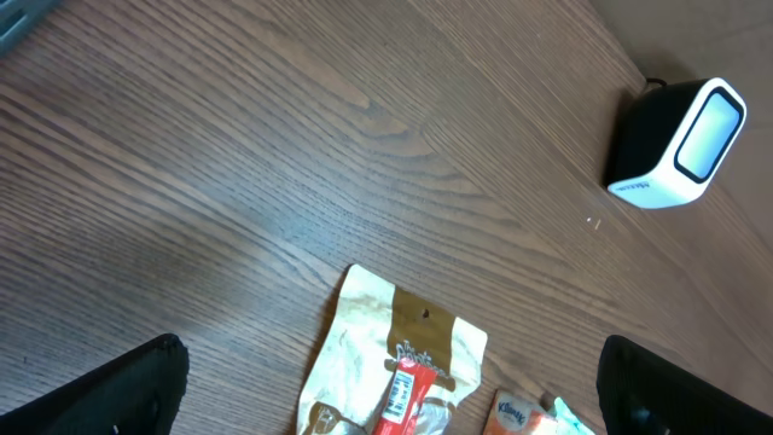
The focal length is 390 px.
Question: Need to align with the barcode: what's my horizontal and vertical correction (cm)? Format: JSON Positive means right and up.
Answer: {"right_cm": 0.6, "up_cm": -16.4}

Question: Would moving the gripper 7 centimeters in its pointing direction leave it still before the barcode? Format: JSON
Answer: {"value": true}

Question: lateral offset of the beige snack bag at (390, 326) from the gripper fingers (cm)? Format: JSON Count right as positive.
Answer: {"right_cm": 0.3}

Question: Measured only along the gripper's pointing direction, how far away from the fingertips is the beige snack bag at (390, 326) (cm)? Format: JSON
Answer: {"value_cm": 15.1}

